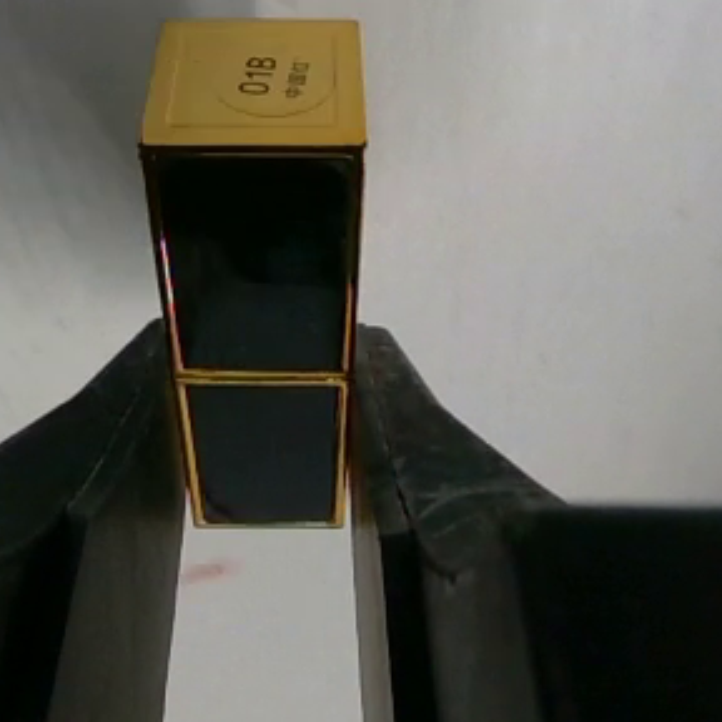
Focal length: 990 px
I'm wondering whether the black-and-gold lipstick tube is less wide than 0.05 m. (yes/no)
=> yes
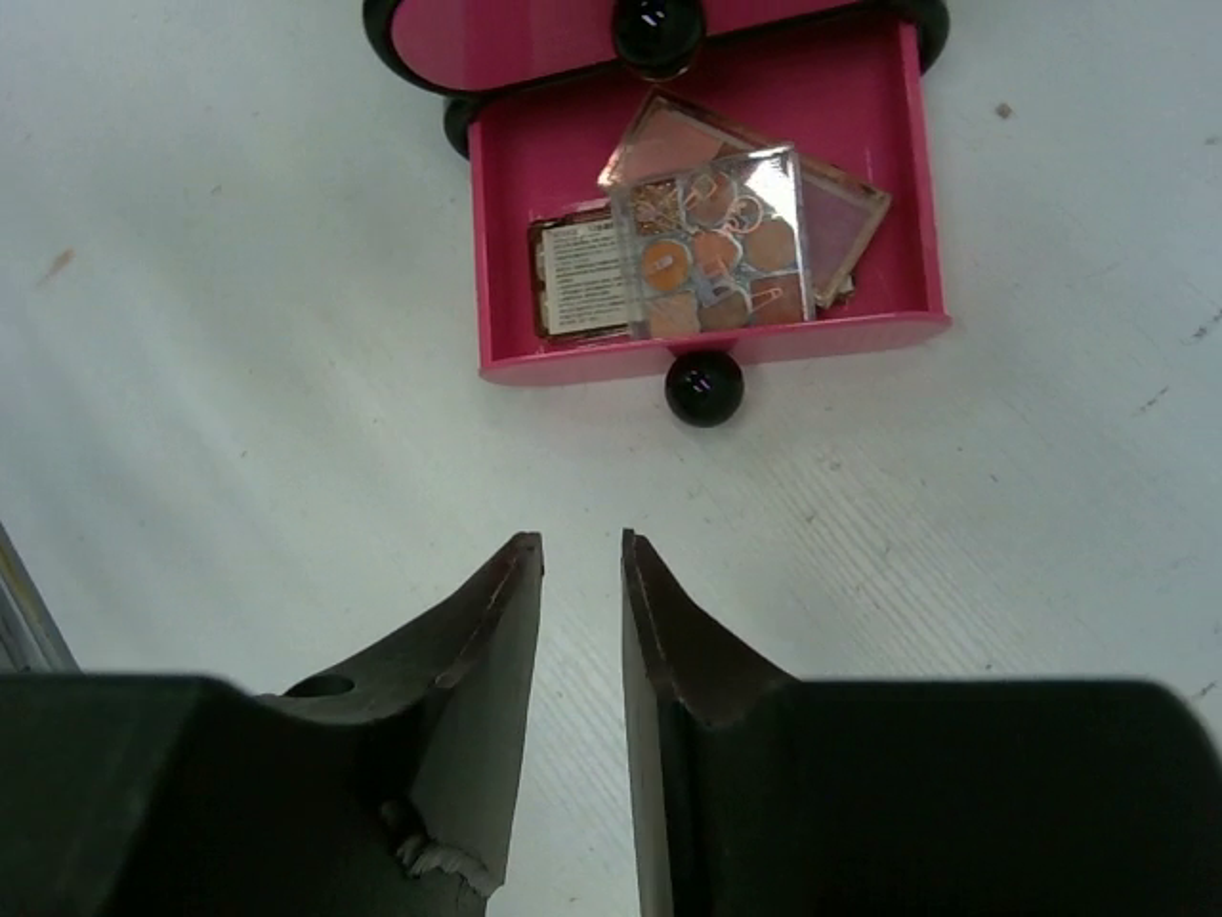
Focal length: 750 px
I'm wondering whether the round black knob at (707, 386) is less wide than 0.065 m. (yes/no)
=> yes
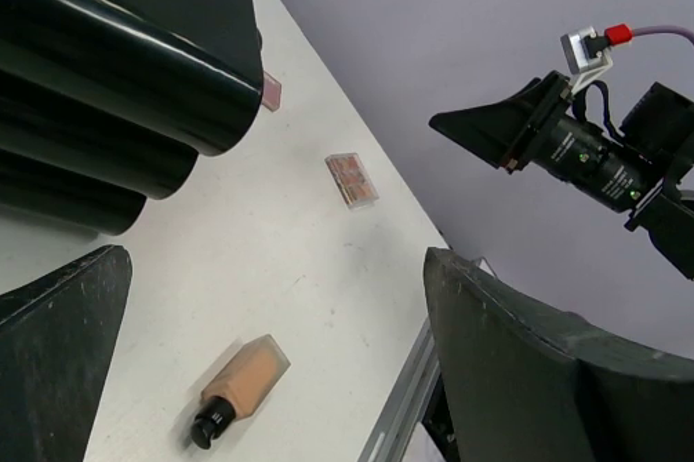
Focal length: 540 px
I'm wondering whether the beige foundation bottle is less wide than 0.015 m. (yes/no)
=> no
